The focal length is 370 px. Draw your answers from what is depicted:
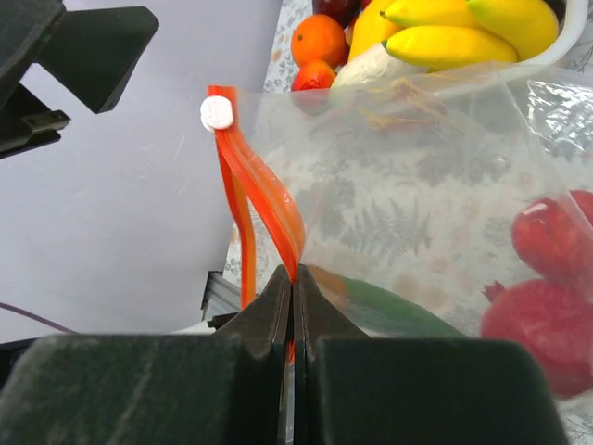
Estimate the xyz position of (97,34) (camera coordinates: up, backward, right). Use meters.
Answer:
(0.118, -0.221, -0.122)

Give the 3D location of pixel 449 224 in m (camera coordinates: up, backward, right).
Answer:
(0.002, -0.402, 0.170)

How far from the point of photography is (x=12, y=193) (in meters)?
0.614

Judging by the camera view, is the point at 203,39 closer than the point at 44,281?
No

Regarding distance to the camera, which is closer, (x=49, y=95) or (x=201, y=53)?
(x=49, y=95)

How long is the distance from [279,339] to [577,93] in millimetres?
431

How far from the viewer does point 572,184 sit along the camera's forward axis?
0.355 metres

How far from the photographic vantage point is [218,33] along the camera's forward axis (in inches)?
30.70

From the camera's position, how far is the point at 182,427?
0.029m

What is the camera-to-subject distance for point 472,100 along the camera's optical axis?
0.383m

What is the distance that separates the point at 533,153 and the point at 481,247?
4.31 inches

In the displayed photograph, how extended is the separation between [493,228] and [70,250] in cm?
70.7

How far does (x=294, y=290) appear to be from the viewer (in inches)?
4.50

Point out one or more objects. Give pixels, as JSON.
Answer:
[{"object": "red-orange zipper", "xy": [264, 198]}]

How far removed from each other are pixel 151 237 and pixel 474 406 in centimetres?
81.2

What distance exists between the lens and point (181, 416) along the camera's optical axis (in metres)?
0.030

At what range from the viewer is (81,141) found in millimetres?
663

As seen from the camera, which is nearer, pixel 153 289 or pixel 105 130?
pixel 105 130
